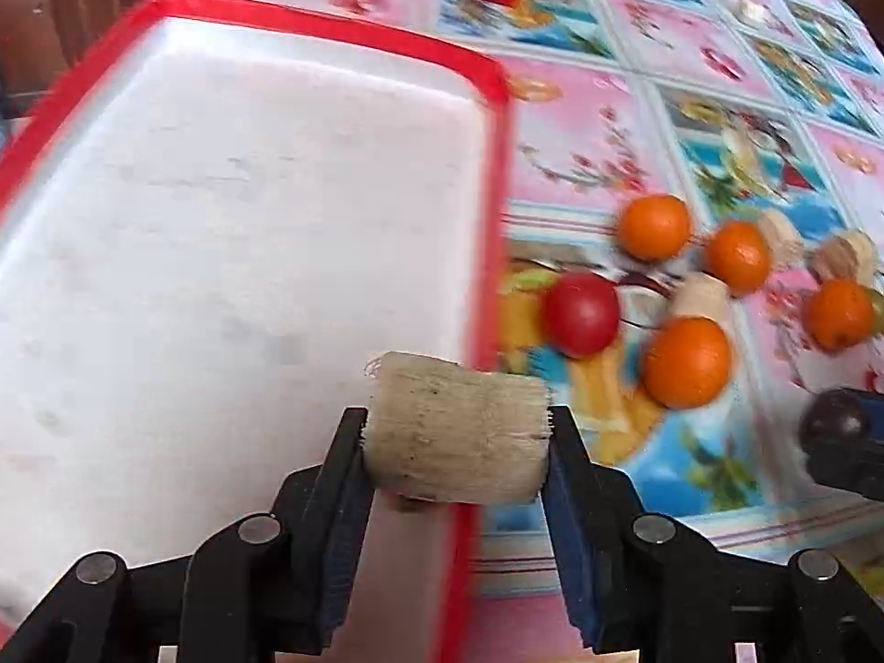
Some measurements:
[request] If two balls were rolled at equal speed straight from the camera, one to the red tomato at pixel (x=581, y=307) and one to the beige puffed block at pixel (x=449, y=434), which object would be hit later, the red tomato at pixel (x=581, y=307) or the beige puffed block at pixel (x=449, y=434)?
[reply] the red tomato
[request] If someone wrongly assumed the red tomato at pixel (x=581, y=307) and the beige puffed block at pixel (x=449, y=434) were equally far from the camera, would they overestimate or underestimate how big the red tomato at pixel (x=581, y=307) is compared with the beige puffed block at pixel (x=449, y=434)?
[reply] underestimate
[request] Say someone nudges the red tomato at pixel (x=581, y=307) straight toward the middle of the picture. Would it slide left or right?
[reply] left
[request] Would someone who claims the red tomato at pixel (x=581, y=307) lies right of the image centre be mistaken?
[reply] no
